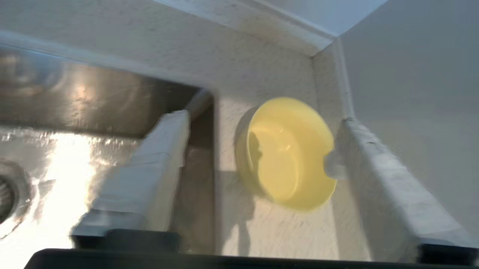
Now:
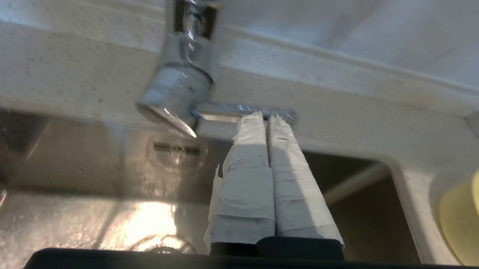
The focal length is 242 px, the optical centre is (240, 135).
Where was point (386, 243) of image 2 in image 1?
[199, 166]
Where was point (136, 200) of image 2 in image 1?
out of view
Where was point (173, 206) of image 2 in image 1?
out of view
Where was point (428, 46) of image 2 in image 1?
out of view
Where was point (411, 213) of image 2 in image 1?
[216, 138]
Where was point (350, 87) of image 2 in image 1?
[184, 5]
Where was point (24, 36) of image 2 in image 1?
out of view
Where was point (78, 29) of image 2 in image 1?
out of view
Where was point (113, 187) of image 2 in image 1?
out of view
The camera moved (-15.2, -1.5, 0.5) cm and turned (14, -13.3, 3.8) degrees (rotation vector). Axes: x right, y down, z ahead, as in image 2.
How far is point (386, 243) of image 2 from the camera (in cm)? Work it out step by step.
Match in image 1: (199, 166)
Lens distortion: small
Corrected for the turn = (199, 166) rotated by (-14, 13.3, -3.8) degrees = (259, 230)
Shift in x = 259 - 386 = -127 px
Pixels from centre = 259 - 240 = 19 px
Depth = (focal length * move right - pixels from centre * move ahead) / shift = (242 * (-15.2) - 19 * 0.5) / (-127) = (-3678.4 - 9.5) / (-127) = -3687.9 / (-127) = 29.0 cm
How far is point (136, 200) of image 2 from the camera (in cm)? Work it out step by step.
Match in image 1: out of view, so can't triangulate
Depth ≈ 40.0 cm
